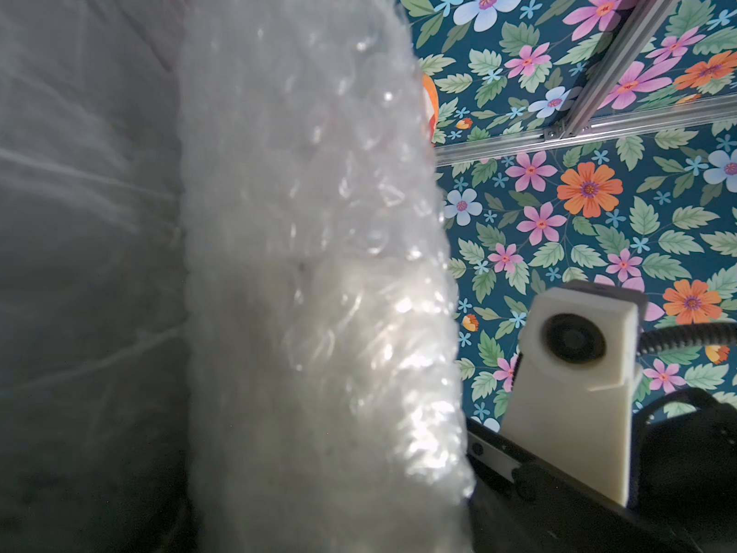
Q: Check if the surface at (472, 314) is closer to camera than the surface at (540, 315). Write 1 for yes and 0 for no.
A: 0
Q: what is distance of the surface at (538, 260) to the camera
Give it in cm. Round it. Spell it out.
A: seventy-two centimetres
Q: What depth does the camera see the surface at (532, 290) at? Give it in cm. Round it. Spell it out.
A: seventy-two centimetres
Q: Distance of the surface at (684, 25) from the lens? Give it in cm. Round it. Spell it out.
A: fifty centimetres
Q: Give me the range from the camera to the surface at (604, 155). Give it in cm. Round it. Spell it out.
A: seventy-two centimetres
